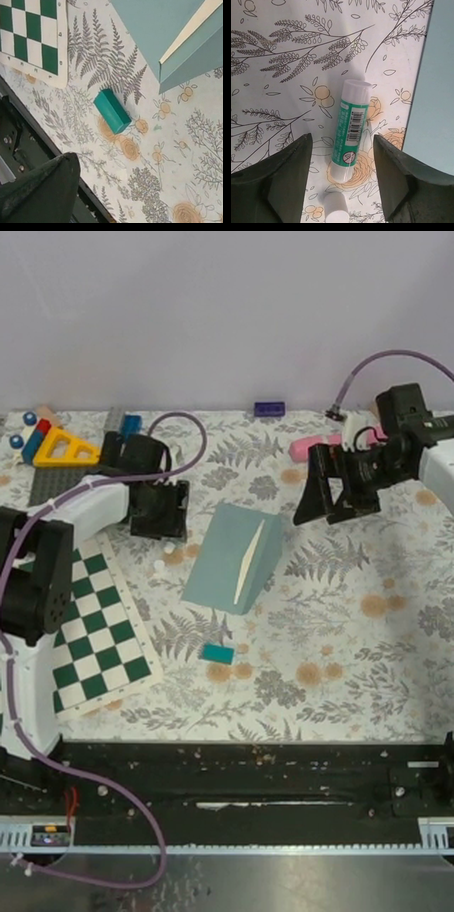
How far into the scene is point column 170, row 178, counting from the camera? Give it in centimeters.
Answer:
37.2cm
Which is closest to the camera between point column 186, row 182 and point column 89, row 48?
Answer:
point column 186, row 182
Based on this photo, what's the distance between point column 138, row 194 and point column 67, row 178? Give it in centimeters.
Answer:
29.4cm
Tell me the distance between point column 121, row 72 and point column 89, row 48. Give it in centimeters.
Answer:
5.8cm
